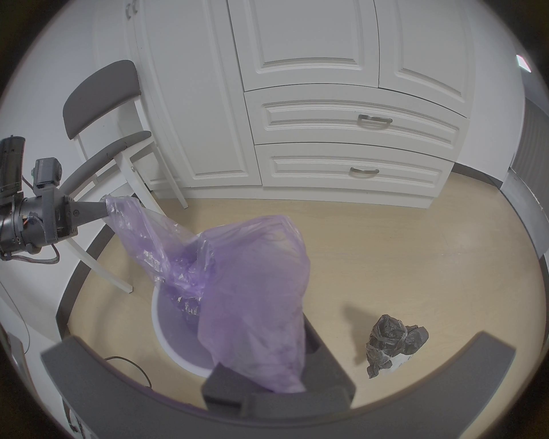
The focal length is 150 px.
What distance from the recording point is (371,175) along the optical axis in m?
0.483

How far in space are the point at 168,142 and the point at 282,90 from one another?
530 mm

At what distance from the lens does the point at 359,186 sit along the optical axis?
1.731ft

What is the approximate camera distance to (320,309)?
0.344 metres

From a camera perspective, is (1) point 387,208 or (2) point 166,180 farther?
(2) point 166,180

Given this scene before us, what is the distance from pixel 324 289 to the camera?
0.381 meters

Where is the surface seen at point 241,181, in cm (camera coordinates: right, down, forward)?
(-14.2, -17.1, 63.0)

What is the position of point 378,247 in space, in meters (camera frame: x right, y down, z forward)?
(0.355, 0.095, 0.439)

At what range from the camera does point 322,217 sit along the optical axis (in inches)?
22.38

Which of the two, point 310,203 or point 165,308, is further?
point 310,203

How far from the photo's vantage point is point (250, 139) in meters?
0.484

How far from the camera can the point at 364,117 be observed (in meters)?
0.341

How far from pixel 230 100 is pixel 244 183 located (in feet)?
1.101

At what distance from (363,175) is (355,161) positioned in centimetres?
6.8

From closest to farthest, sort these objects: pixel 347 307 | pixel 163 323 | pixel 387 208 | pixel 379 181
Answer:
pixel 163 323 → pixel 347 307 → pixel 379 181 → pixel 387 208

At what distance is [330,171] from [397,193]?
0.315 metres

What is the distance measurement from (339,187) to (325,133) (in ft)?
0.728

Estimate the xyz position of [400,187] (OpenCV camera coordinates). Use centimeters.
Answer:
(50.4, -13.1, 47.6)

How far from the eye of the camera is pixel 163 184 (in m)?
0.739

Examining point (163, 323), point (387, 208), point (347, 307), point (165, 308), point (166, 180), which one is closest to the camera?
point (163, 323)

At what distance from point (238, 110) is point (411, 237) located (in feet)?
2.506

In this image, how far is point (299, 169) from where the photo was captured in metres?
0.535
